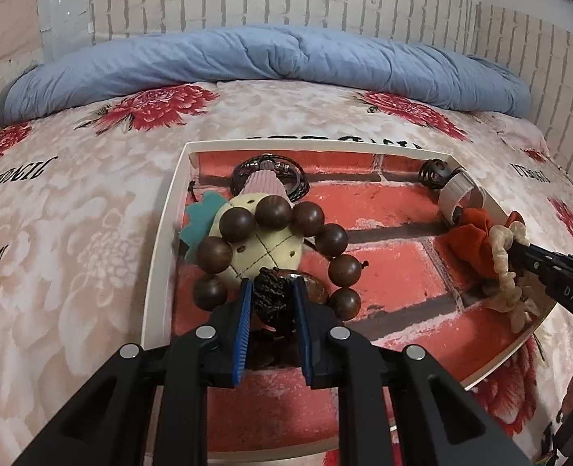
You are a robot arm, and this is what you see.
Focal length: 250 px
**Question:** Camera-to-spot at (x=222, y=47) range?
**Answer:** The camera is separated from the spot at (x=222, y=47) by 45.5 cm.

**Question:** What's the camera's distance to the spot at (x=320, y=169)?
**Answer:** The distance from the camera to the spot at (x=320, y=169) is 25.5 cm.

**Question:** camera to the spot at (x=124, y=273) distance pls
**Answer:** The distance from the camera to the spot at (x=124, y=273) is 14.5 cm.

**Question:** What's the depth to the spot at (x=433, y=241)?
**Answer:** The spot at (x=433, y=241) has a depth from the camera of 20.1 cm.

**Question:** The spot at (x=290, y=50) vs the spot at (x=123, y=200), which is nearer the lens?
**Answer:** Checking the spot at (x=290, y=50) against the spot at (x=123, y=200), the one with less depth is the spot at (x=123, y=200).

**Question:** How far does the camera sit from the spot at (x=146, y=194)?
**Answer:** The spot at (x=146, y=194) lies at roughly 20.3 cm from the camera.

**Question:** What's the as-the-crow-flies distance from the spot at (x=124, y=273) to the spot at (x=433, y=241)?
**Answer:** The actual distance between the spot at (x=124, y=273) and the spot at (x=433, y=241) is close to 25.3 cm.

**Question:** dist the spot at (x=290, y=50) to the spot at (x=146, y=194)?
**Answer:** Straight-line distance, the spot at (x=290, y=50) to the spot at (x=146, y=194): 51.0 cm.

